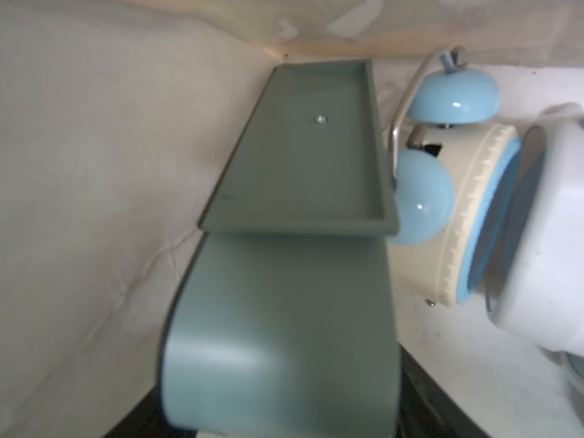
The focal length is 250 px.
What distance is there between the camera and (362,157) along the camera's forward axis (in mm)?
87

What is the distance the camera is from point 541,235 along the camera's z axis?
79 millimetres

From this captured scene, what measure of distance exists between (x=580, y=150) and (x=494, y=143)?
0.076 ft

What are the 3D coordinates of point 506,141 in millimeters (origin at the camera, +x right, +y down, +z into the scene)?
(84, -28, 95)

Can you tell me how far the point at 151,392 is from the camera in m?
0.07

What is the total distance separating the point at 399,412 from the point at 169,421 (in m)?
0.06

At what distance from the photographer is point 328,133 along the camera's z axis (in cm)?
9.8

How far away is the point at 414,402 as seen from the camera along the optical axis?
0.225ft

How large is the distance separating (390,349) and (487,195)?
2.90 inches

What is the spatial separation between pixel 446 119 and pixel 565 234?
0.06 meters

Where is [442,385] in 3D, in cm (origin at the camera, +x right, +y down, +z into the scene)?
(8.5, 8.8, 13.8)

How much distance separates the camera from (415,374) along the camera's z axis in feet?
0.24

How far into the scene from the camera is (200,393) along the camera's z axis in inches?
2.30

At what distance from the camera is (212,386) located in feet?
0.19
